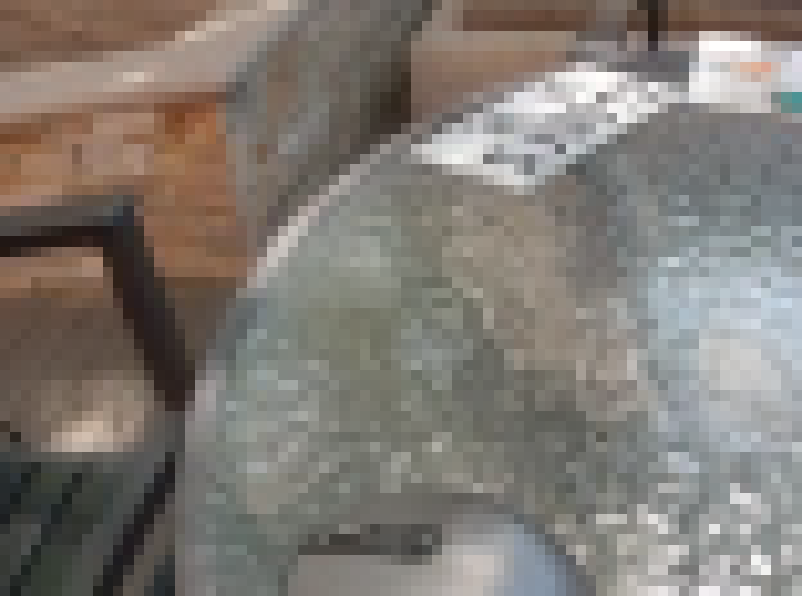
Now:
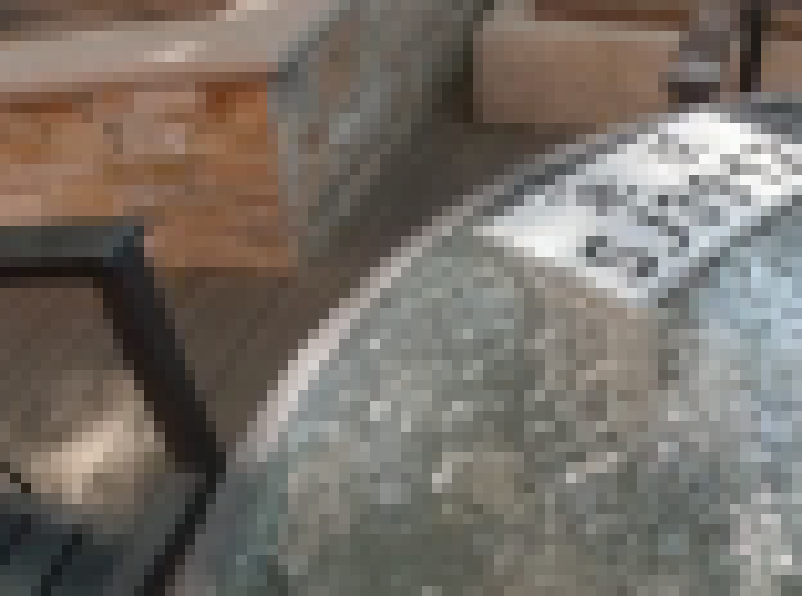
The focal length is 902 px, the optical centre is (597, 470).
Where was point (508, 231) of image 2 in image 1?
[426, 152]
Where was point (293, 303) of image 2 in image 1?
hidden
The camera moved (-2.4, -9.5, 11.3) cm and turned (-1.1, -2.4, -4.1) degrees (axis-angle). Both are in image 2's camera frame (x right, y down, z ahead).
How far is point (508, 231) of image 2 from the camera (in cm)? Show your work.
In image 1: (426, 152)
Lens distortion: too large to triangulate
Depth ≈ 38.2 cm
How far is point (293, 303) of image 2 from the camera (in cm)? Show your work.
In image 1: hidden, so can't triangulate
Depth ≈ 154.1 cm
